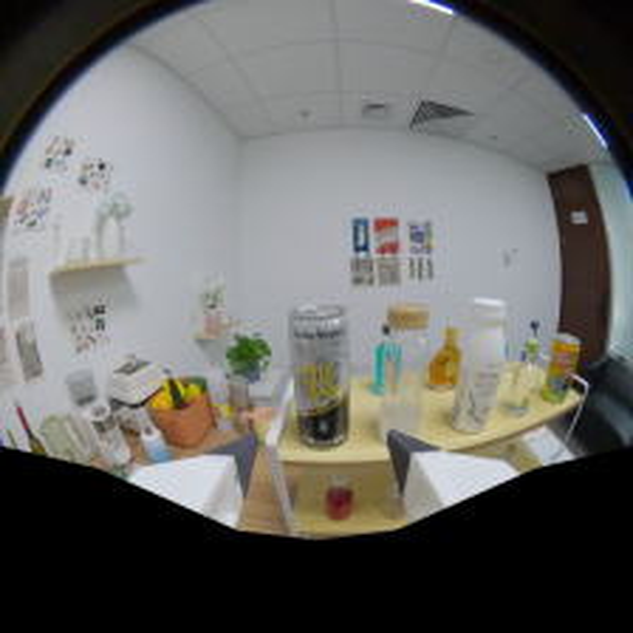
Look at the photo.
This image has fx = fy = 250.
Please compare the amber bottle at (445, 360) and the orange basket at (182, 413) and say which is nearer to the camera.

the amber bottle

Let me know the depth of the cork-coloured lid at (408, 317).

approx. 20.1 cm

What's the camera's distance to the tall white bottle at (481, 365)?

approx. 20.1 cm

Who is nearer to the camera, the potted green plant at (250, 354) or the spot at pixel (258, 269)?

the potted green plant at (250, 354)

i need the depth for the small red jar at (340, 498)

approx. 26.3 cm

